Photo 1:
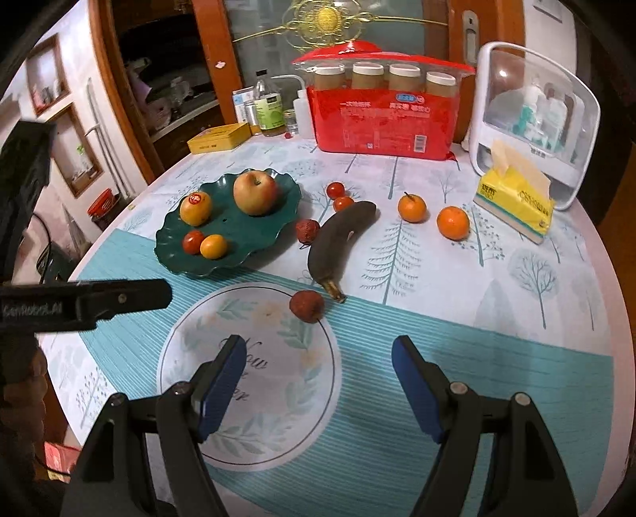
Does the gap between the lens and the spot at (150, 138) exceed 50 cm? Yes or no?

yes

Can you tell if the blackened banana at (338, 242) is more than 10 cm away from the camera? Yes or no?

yes

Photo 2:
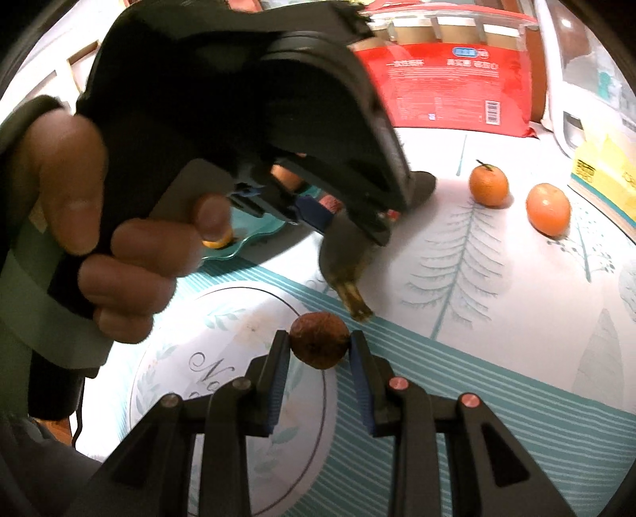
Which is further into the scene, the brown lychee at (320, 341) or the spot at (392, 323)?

the spot at (392, 323)

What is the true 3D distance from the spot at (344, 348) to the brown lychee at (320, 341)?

1.3 cm

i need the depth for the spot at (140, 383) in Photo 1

20.6 cm

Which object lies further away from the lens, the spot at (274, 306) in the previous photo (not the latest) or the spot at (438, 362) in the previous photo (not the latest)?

the spot at (274, 306) in the previous photo (not the latest)

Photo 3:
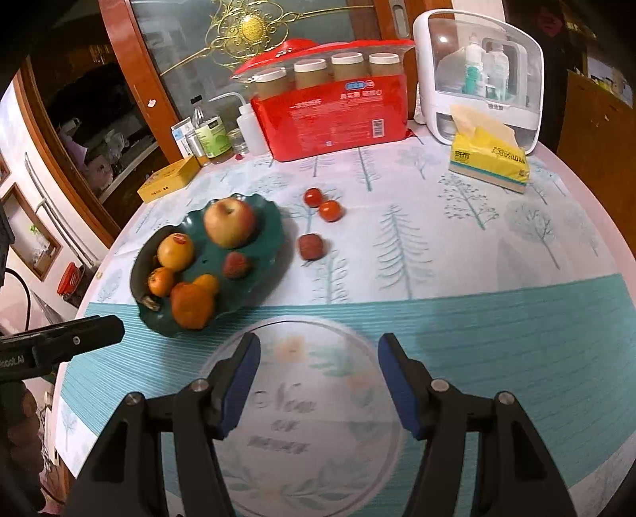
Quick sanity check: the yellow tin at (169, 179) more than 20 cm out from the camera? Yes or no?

yes

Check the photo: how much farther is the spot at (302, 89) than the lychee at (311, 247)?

5.8 cm

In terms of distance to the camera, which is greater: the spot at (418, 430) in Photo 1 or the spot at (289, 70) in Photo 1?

the spot at (289, 70) in Photo 1

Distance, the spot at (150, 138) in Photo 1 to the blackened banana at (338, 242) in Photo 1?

140.8 cm

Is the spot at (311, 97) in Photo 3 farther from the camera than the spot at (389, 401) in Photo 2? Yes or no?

yes

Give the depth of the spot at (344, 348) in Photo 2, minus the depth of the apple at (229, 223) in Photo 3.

-16.1 cm

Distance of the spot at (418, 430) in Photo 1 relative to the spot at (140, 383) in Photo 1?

29.5 cm

